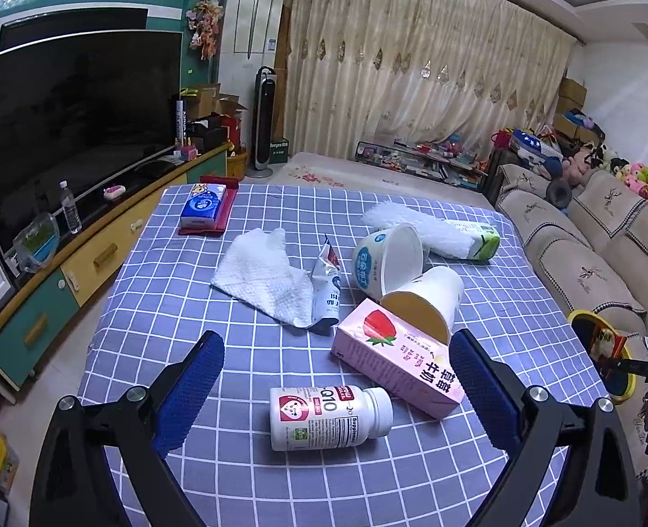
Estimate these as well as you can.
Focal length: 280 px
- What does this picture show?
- Two black gripper arms with blue pads reach over a table in a living room, where a pill bottle, a pink strawberry carton, paper cups and crumpled tissue lie on a checked cloth.
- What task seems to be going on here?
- Possibly tidying up the table
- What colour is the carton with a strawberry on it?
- Pink
- Checking: how far is the pink strawberry milk carton @ (394, 359) from my camera right now? Give it in cm.
- 20.8 centimetres.
- Quick one: the white supplement bottle @ (327, 419) nearer the lens than the tissue pack @ (203, 204)?
- Yep.
- What's the z-distance of the crumpled foil pouch @ (327, 285) from the camera? Give it in cm.
- 28.6 centimetres.
- The white tissue @ (262, 272) closer than 53 centimetres to the lens?
- Yep.
